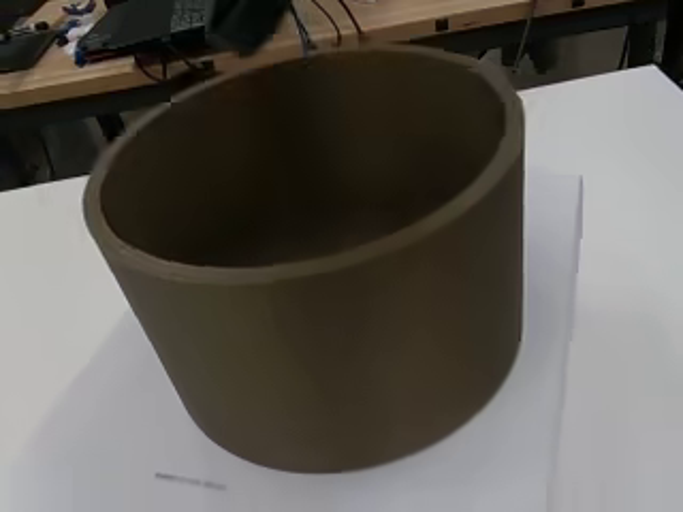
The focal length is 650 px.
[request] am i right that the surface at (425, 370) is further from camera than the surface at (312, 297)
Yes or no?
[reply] yes
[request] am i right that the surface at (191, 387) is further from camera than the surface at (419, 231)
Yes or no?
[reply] yes
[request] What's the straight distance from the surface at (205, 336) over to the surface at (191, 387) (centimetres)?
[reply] 4 cm
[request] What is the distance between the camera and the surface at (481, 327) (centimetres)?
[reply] 23 cm
